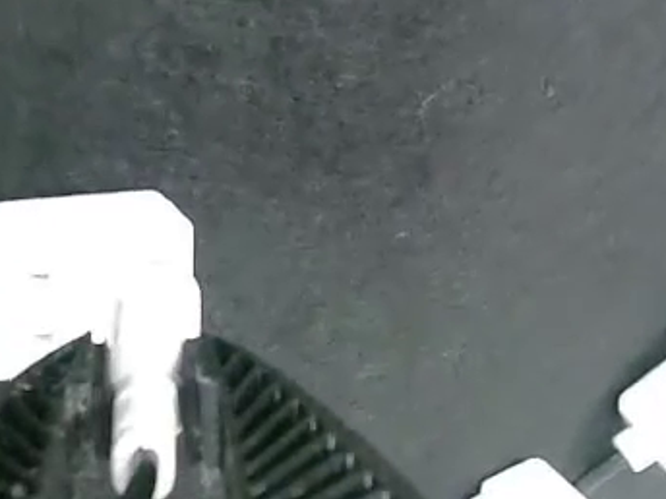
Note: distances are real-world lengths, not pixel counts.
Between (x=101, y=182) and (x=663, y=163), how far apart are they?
0.15m

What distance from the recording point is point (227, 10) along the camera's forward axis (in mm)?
171

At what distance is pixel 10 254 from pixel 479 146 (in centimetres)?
11.5

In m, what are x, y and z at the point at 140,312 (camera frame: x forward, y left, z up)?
(0.134, 0.030, -0.010)

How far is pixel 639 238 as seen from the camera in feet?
0.83

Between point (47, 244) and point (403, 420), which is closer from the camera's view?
point (47, 244)

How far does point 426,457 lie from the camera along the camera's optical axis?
242mm

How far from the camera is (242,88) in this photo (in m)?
0.18

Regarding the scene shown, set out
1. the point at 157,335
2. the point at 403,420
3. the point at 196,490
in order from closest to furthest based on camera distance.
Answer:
the point at 157,335, the point at 196,490, the point at 403,420

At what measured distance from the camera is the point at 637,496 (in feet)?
0.97

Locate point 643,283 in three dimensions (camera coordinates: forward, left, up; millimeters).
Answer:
(261, -86, -9)

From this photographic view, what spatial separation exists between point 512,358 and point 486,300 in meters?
0.02

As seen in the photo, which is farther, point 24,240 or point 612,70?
point 612,70

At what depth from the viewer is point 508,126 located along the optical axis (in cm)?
21.7

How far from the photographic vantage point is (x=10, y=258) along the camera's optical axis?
0.15m

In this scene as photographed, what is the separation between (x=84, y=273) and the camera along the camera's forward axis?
146mm

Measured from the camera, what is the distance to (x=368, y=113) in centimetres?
19.5

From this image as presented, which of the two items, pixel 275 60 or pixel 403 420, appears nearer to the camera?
pixel 275 60

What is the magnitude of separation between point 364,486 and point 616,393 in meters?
0.19

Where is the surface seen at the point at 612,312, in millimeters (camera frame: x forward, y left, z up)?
(259, -77, -18)

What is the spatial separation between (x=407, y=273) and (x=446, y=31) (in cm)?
5.7

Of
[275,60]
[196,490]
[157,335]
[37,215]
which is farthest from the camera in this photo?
[196,490]
